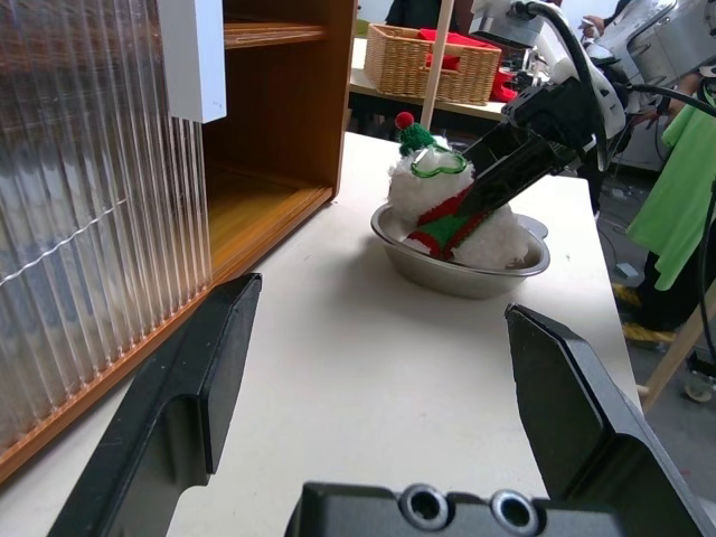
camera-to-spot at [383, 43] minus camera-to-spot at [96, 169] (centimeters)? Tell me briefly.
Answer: Depth difference is 83.0 cm.
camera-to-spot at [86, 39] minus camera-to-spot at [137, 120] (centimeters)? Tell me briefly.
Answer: Depth difference is -3.0 cm.
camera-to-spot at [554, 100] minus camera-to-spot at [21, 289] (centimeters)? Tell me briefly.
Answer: Depth difference is 12.9 cm.
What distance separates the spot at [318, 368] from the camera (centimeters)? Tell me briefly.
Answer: Its depth is about 26.5 cm.
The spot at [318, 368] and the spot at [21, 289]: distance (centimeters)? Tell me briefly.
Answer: Approximately 15.3 cm.
